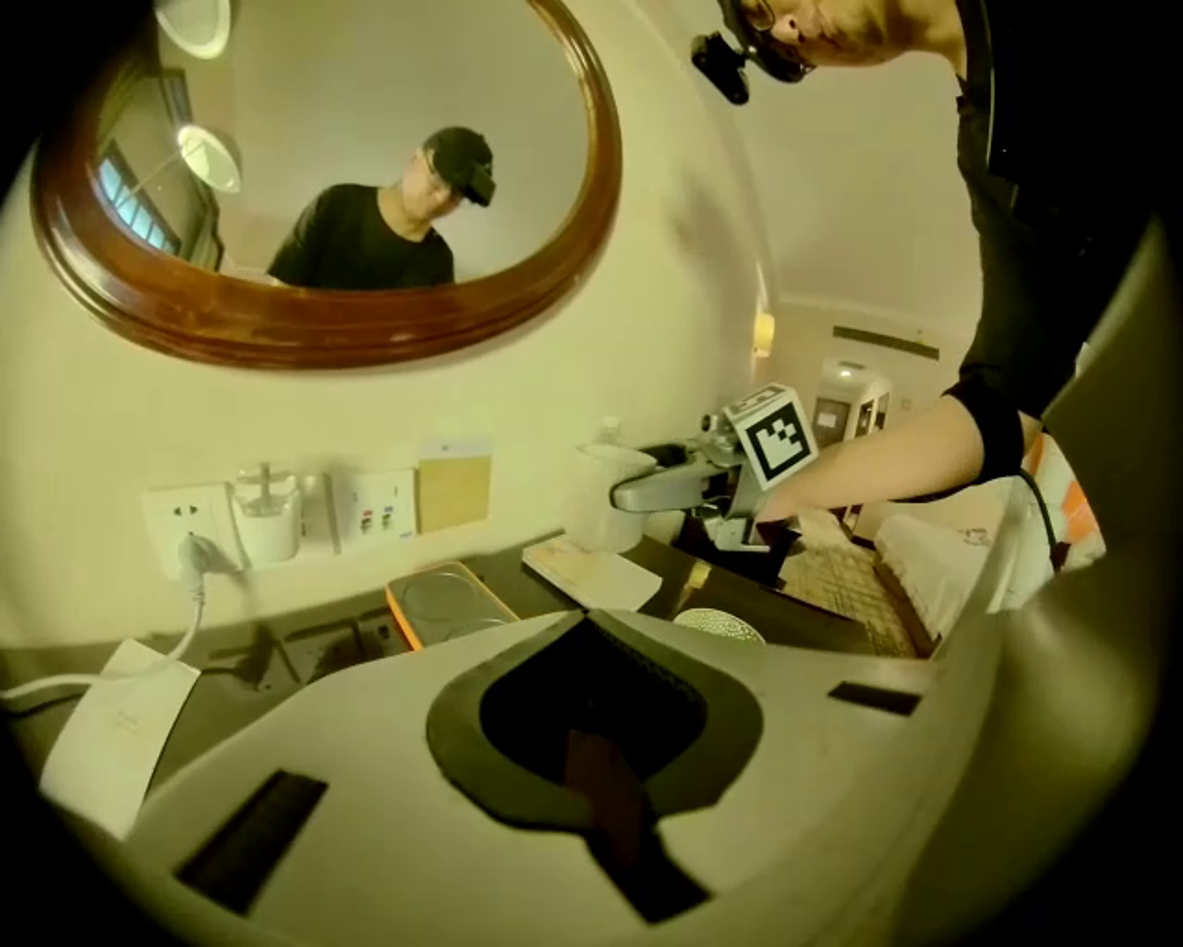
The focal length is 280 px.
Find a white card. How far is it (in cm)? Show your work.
Position in the image: (592, 576)
Edges: (524, 553), (649, 599)
Apparent span = √((649 − 524)² + (599 − 553)²) = 133 px
Physical span ≈ 18.3 cm
Depth = focal length × physical span ÷ apparent span = 280 × 18.3 ÷ 133 = 38.5 cm
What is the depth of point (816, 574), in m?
1.889
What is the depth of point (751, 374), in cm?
202.2
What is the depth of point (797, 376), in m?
3.223
